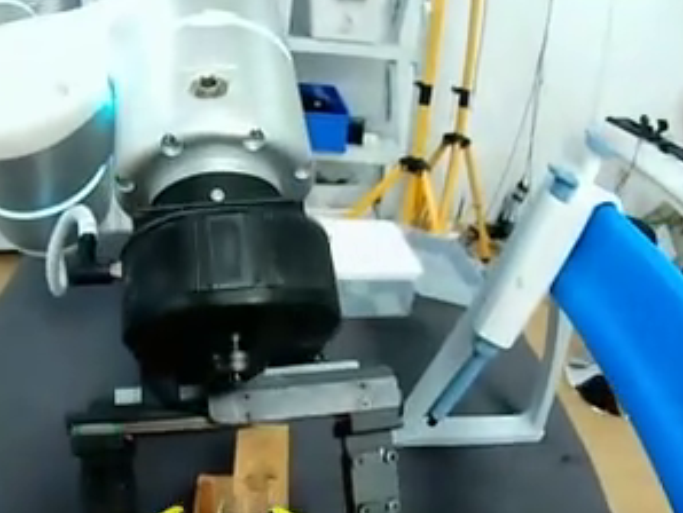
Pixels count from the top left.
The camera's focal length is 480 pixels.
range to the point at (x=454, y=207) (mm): 2524
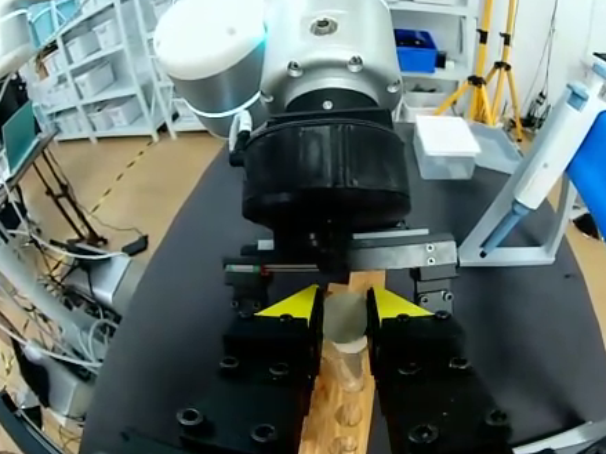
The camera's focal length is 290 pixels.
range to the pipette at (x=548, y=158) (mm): 170
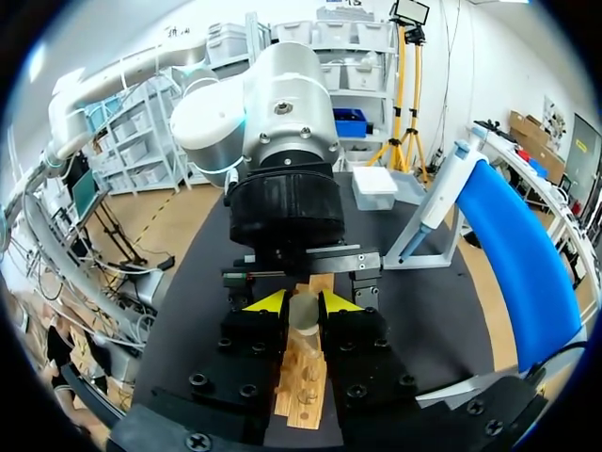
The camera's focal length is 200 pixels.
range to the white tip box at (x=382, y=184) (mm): 491
